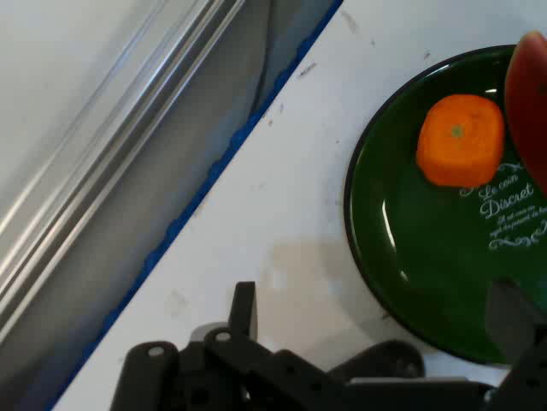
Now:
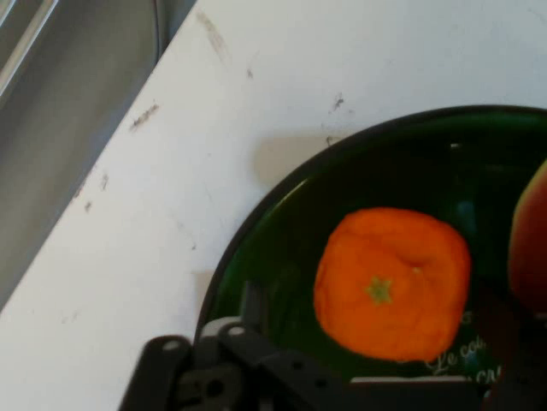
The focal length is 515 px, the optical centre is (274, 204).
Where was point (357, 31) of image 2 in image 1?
[434, 17]
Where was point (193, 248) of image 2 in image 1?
[339, 136]
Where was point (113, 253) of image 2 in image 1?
[291, 142]
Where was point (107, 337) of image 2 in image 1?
[288, 189]
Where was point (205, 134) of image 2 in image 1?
[346, 75]
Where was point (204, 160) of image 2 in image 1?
[346, 89]
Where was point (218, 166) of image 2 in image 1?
[354, 91]
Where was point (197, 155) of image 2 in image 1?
[341, 86]
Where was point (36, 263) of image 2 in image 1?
[244, 152]
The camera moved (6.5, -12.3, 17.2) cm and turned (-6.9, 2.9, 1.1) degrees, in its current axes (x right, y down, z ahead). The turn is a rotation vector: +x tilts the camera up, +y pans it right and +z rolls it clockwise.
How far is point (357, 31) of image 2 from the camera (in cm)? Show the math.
Same point in image 1: (434, 17)
Lens distortion: small
With the camera's turn undone = (434, 17) rotated by (6.9, -2.9, -1.1) degrees = (409, -56)
Disparity in y = -56 - 31 = -87 px
Pixels from centre = -56 - 204 = -260 px
Depth = (focal length * move down - pixels from centre * move ahead) / disparity = (515 * (-12.3) - (-260) * 17.2) / (-87) = (-6334.5 - (-4472)) / (-87) = -1862.5 / (-87) = 21.4 cm
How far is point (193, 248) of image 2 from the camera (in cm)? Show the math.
Same point in image 1: (339, 136)
Lens distortion: small
With the camera's turn undone = (339, 136) rotated by (6.9, -2.9, -1.1) degrees = (312, 71)
Disparity in y = 71 - 248 = -177 px
Pixels from centre = 71 - 204 = -133 px
Depth = (focal length * move down - pixels from centre * move ahead) / disparity = (515 * (-12.3) - (-133) * 17.2) / (-177) = (-6334.5 - (-2287.6)) / (-177) = -4046.9 / (-177) = 22.9 cm
